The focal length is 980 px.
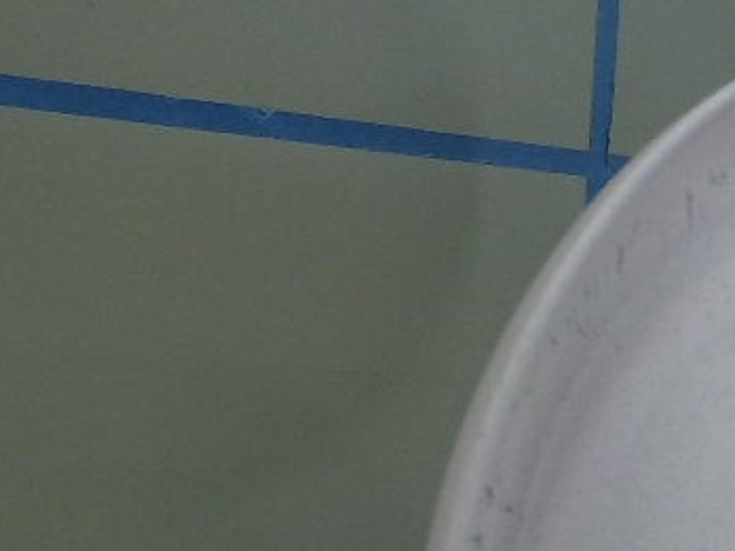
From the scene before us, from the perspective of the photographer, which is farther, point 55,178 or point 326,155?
point 326,155

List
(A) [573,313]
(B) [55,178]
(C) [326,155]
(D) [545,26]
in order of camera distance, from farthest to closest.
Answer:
(D) [545,26]
(C) [326,155]
(B) [55,178]
(A) [573,313]

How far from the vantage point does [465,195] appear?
1.173ft

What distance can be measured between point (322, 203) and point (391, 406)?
7.6cm

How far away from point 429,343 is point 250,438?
0.236 feet

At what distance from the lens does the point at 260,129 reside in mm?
328

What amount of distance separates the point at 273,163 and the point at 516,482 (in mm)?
177

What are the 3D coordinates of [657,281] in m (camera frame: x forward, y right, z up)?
(0.194, 0.057, -0.001)

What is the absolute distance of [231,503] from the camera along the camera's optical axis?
33.1 centimetres

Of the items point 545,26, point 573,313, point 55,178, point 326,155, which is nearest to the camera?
point 573,313

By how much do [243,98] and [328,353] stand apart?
9.2 centimetres

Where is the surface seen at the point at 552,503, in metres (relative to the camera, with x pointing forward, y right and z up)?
(0.189, 0.034, -0.042)

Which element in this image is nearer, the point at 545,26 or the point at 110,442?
the point at 110,442

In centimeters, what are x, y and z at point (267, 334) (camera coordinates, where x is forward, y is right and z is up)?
(33.3, -3.4, -2.0)

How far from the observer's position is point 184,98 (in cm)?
31.8

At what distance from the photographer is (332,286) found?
0.341 metres

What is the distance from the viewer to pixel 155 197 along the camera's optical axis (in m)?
0.317

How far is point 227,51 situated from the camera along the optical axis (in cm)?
32.3

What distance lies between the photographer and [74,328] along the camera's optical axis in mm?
310

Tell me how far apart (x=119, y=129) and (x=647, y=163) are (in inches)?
7.38

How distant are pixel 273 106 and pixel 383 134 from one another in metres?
0.041

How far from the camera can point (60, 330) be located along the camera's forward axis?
12.13 inches

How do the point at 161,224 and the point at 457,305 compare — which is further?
the point at 457,305
